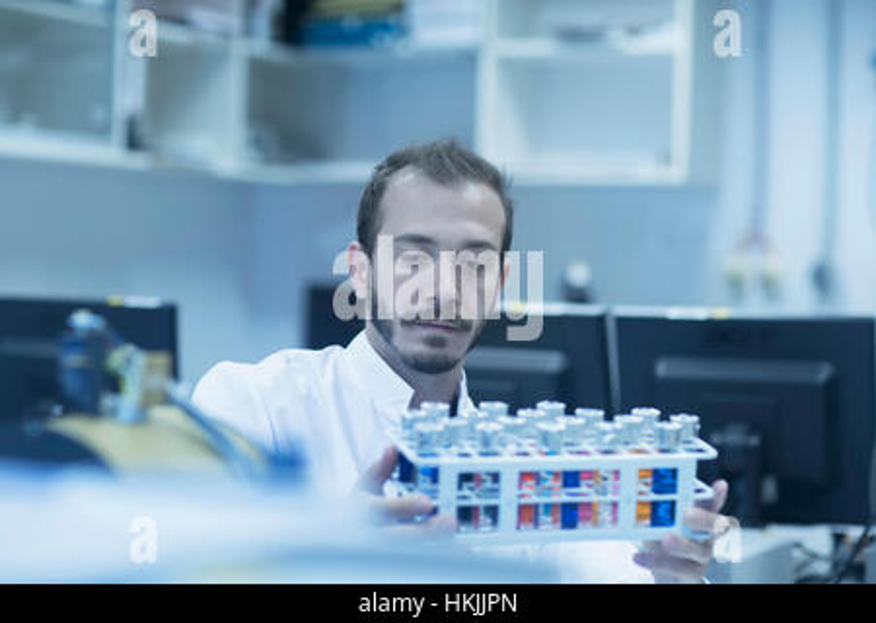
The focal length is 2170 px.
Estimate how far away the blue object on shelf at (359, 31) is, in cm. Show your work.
Edges: (300, 32), (405, 31)
Actual size ~ 21.6 cm
Size in the image = sqrt((405 - 300)**2 + (32 - 31)**2) = 105 px
Distance = focal length * actual size / size in the image = 2170 * 21.6 / 105 = 446.4 cm
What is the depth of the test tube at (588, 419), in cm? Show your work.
Edges: (575, 417), (604, 417)
Actual size ~ 2.9 cm
Size in the image = 604 - 575 = 29 px
Distance = focal length * actual size / size in the image = 2170 * 2.9 / 29 = 217.0 cm
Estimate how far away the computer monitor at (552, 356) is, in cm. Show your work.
Edges: (466, 364), (609, 364)
Actual size ~ 16.0 cm
Size in the image = 609 - 466 = 143 px
Distance = focal length * actual size / size in the image = 2170 * 16.0 / 143 = 242.8 cm
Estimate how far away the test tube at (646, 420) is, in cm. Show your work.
Edges: (630, 413), (660, 413)
Actual size ~ 3.0 cm
Size in the image = 660 - 630 = 30 px
Distance = focal length * actual size / size in the image = 2170 * 3.0 / 30 = 217.0 cm
